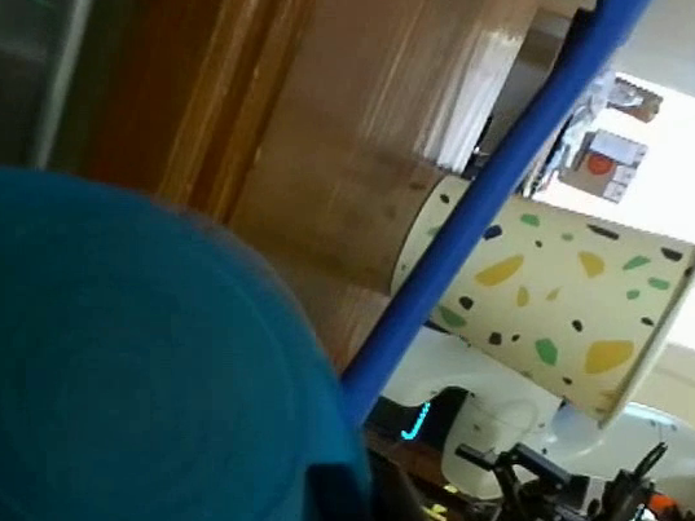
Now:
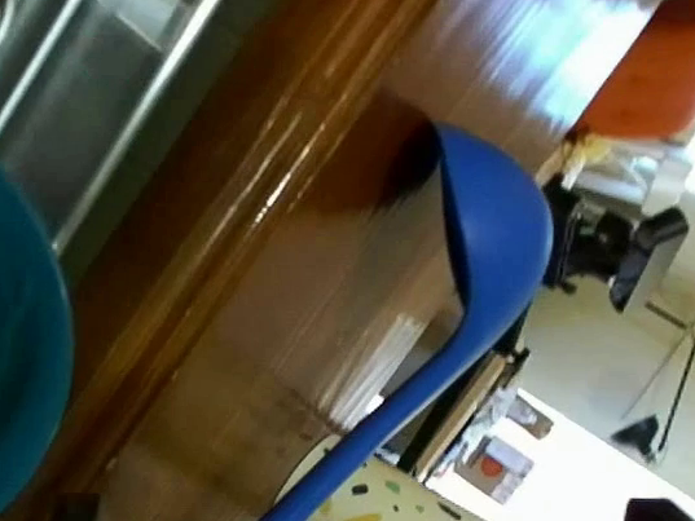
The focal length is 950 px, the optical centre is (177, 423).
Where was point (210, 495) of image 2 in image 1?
[327, 282]
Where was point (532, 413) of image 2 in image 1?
[637, 93]
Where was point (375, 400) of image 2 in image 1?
[482, 128]
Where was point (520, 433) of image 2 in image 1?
[626, 120]
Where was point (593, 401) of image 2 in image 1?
out of view
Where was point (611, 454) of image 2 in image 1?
out of view
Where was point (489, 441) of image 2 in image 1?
[593, 137]
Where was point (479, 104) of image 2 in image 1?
out of view
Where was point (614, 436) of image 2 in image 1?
out of view
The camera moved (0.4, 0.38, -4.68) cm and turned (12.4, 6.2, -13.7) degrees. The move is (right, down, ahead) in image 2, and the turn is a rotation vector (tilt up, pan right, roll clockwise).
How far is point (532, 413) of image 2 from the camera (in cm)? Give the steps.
Same point in image 1: (637, 93)
Lens distortion: small
Without the rotation = (637, 93) rotated by (-12.4, -6.2, 13.7) degrees = (538, 414)
Disparity in x = 538 - 532 = 6 px, too small to triangulate
Estimated depth: about 405.3 cm
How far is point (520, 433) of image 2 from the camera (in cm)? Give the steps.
Same point in image 1: (626, 120)
Lens distortion: small
Without the rotation = (626, 120) rotated by (-12.4, -6.2, 13.7) degrees = (525, 435)
Disparity in x = 525 - 520 = 5 px, too small to triangulate
Estimated depth: about 405.4 cm
